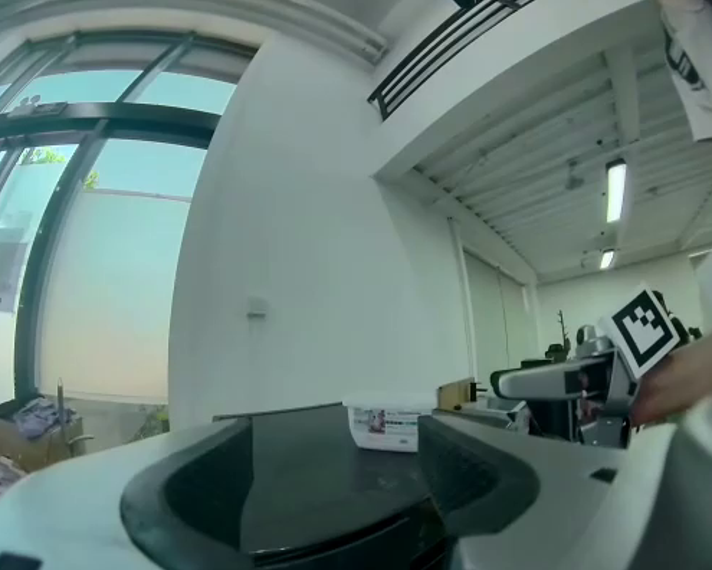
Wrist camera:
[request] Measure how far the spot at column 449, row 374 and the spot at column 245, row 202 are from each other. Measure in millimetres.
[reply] 1937 millimetres
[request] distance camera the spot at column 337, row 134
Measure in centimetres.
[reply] 160.3 centimetres
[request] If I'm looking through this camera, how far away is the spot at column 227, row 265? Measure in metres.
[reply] 0.901 metres
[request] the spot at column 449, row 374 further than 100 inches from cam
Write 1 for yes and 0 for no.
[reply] 0
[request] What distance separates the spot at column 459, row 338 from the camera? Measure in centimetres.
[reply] 189.8 centimetres
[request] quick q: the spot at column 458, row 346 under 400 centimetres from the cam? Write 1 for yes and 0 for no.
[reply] 1
